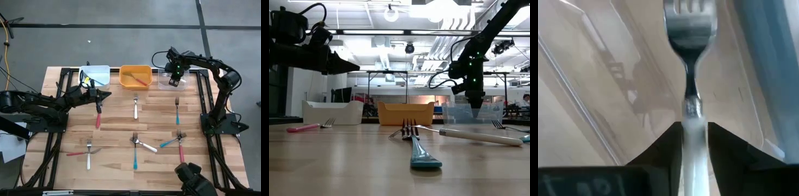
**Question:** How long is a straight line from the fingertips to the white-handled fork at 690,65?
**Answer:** 0.040 metres.

